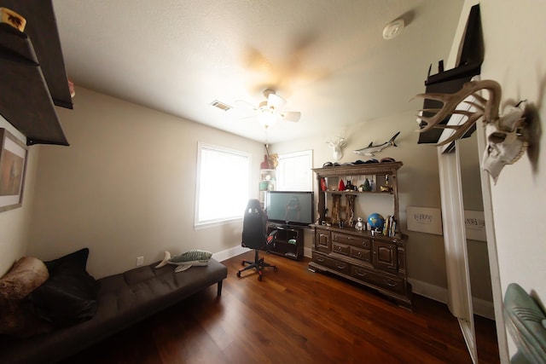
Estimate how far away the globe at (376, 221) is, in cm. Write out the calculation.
Opposite edges: (367, 221), (384, 221)
True span ~ 26.4 cm
Apparent span = 384 - 367 = 17 px
Focal length ~ 160 px
Depth = focal length * true span / apparent span = 160 * 26.4 / 17 = 248.5 cm
